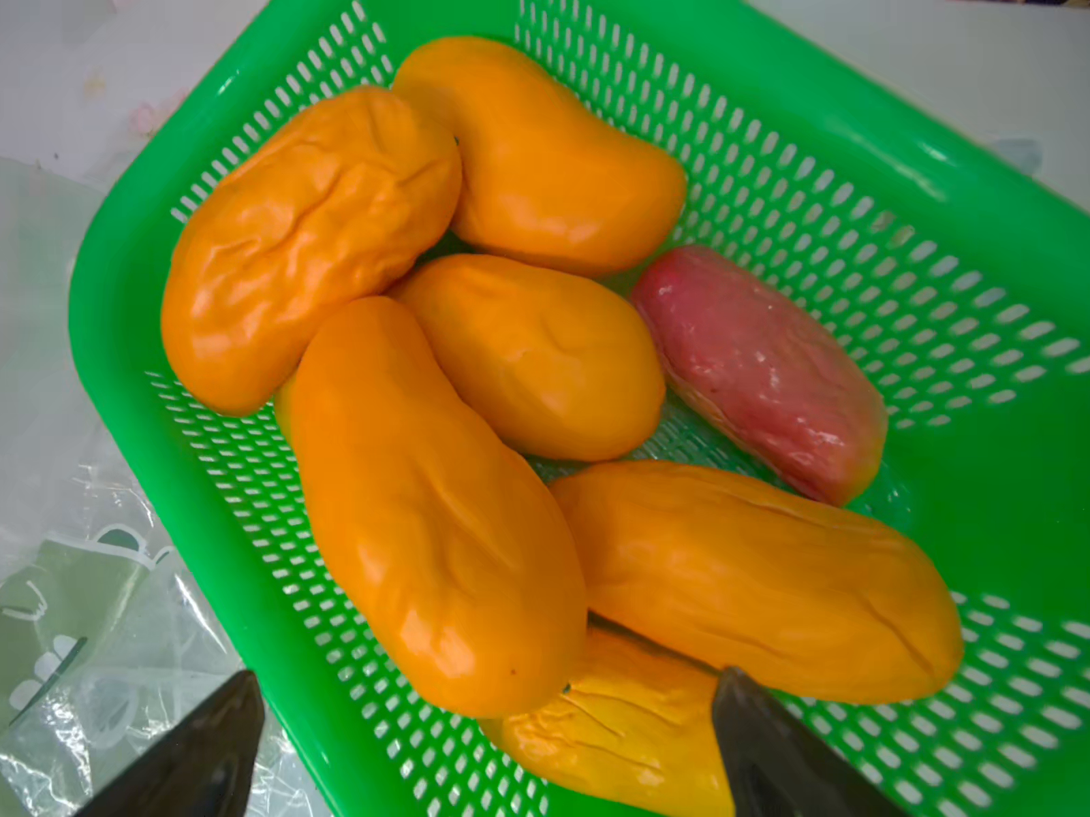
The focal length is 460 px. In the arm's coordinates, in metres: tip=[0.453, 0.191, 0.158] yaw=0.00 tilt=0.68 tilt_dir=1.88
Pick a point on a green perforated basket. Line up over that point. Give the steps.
Green perforated basket: pixel (1012, 234)
Where the gripper would land: (524, 636)
Error right in the picture ≈ 0.139 m
Error up in the picture ≈ 0.108 m
Picture right, in the arm's axes = (cos(yaw), sin(yaw)) = (cos(0.00), sin(0.00)) = (1.000, 0.000)
Picture up, in the arm's axes = (-sin(yaw), cos(yaw)) = (0.000, 1.000)
Move = error right × picture right + error up × picture up = 0.139 × (1.000, 0.000) + 0.108 × (0.000, 1.000) = (0.139, 0.108) m
Target = tip + move = (0.453, 0.191) + (0.139, 0.108) = (0.592, 0.299) m
Distance to move = √(0.139² + 0.108²) = 0.176 m
Lined up already (within 0.02 m)? 0.176 ≥ 0.02, so no
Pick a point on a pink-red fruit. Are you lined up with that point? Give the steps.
Pink-red fruit: pixel (757, 368)
Where the gripper would land: (524, 636)
Error right in the picture ≈ 0.086 m
Error up in the picture ≈ 0.089 m
Picture right, in the arm's axes = (cos(yaw), sin(yaw)) = (cos(0.00), sin(0.00)) = (1.000, 0.000)
Picture up, in the arm's axes = (-sin(yaw), cos(yaw)) = (0.000, 1.000)
Move = error right × picture right + error up × picture up = 0.086 × (1.000, 0.000) + 0.089 × (0.000, 1.000) = (0.086, 0.089) m
Target = tip + move = (0.453, 0.191) + (0.086, 0.089) = (0.539, 0.280) m
Distance to move = √(0.086² + 0.089²) = 0.124 m
Lined up (within 0.02 m)? 0.124 ≥ 0.02, so no
